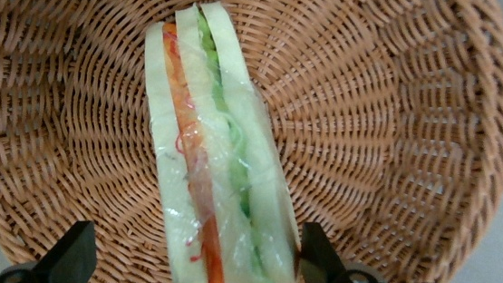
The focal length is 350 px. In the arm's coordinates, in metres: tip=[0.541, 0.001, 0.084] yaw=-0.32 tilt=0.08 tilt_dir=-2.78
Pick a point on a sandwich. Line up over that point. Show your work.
Sandwich: at (211, 201)
Going straight down, the gripper lands at: (201, 227)
Error right in the image ≈ 0.008 m
Error up in the image ≈ 0.024 m
Image right, in the arm's axes = (cos(yaw), sin(yaw)) = (cos(-0.32), sin(-0.32)) = (0.949, -0.315)
Image up, in the arm's axes = (-sin(yaw), cos(yaw)) = (0.315, 0.949)
Move = error right × image right + error up × image up = 0.008 × (0.949, -0.315) + 0.024 × (0.315, 0.949) = (0.015, 0.020) m
Target = tip + move = (0.541, 0.001) + (0.015, 0.020) = (0.556, 0.021) m
Distance to move = √(0.015² + 0.020²) = 0.025 m
Lined up before moving (within 0.02 m)? 0.025 ≥ 0.02, so no
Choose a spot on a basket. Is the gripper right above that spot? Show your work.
Basket: at (388, 73)
Going straight down, the gripper lands at: (201, 227)
Error right in the image ≈ 0.107 m
Error up in the image ≈ 0.064 m
Image right, in the arm's axes = (cos(yaw), sin(yaw)) = (cos(-0.32), sin(-0.32)) = (0.949, -0.315)
Image up, in the arm's axes = (-sin(yaw), cos(yaw)) = (0.315, 0.949)
Move = error right × image right + error up × image up = 0.107 × (0.949, -0.315) + 0.064 × (0.315, 0.949) = (0.122, 0.027) m
Target = tip + move = (0.541, 0.001) + (0.122, 0.027) = (0.663, 0.028) m
Distance to move = √(0.122² + 0.027²) = 0.125 m
Lined up (within 0.02 m)? 0.125 ≥ 0.02, so no
